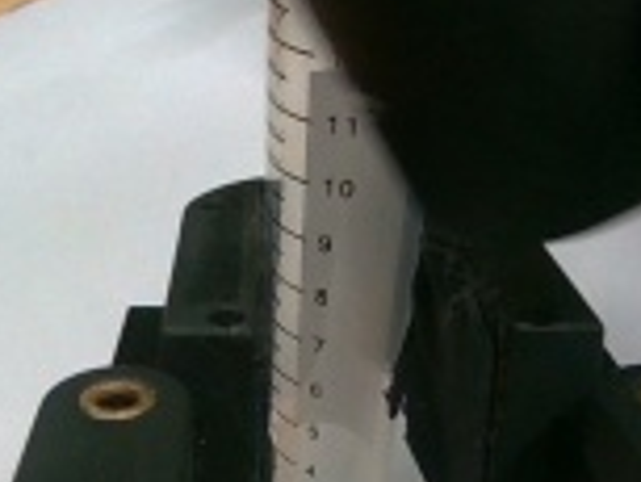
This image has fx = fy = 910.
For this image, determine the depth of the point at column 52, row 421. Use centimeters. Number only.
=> 6.5
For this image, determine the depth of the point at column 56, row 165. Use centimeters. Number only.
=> 31.9
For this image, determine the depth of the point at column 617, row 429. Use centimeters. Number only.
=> 6.6
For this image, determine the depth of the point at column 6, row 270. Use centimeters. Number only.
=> 28.1
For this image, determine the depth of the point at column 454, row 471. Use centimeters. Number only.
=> 7.9
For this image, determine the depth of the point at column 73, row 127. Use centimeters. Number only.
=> 33.6
